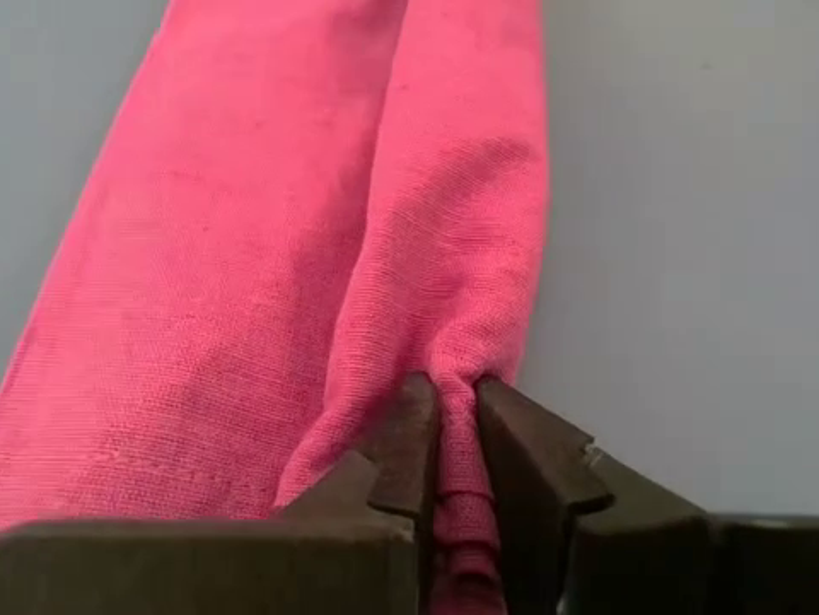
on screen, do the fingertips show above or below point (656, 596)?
above
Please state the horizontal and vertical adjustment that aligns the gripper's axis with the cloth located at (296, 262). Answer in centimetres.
left by 3.4 / up by 2.3
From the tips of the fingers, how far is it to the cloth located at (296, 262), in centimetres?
4.9
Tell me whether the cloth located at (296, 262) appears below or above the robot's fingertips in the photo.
above
